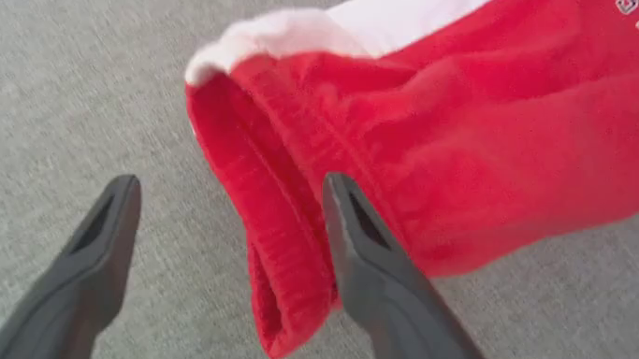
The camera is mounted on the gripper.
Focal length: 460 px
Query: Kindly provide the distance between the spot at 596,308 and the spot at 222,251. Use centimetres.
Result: 14.4 centimetres
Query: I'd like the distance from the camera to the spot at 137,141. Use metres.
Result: 0.181 metres
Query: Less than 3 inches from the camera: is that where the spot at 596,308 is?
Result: no
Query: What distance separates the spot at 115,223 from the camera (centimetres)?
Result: 8.6 centimetres
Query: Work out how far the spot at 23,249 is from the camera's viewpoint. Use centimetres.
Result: 16.1 centimetres
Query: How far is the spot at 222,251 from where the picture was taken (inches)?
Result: 6.8 inches
